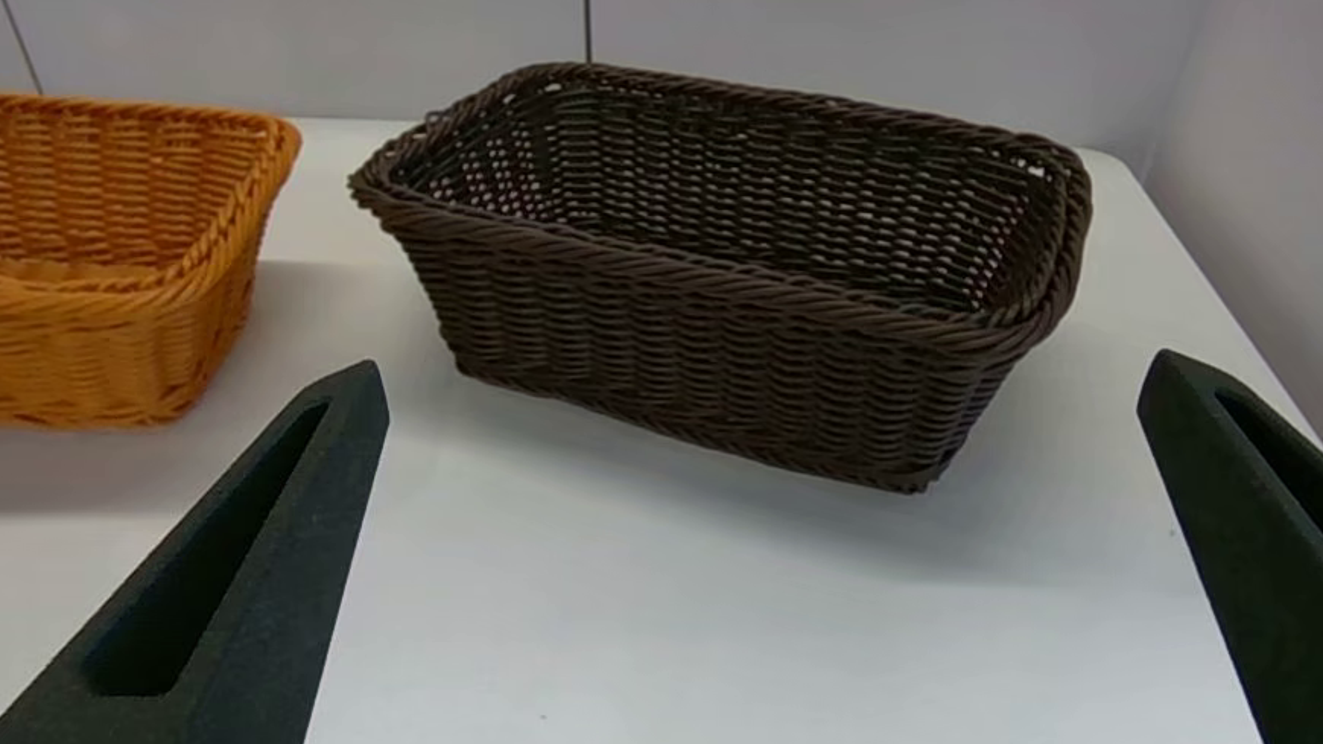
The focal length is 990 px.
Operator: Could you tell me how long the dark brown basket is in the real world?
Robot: About 26.6 centimetres
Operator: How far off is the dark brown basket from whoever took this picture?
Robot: About 34.7 centimetres
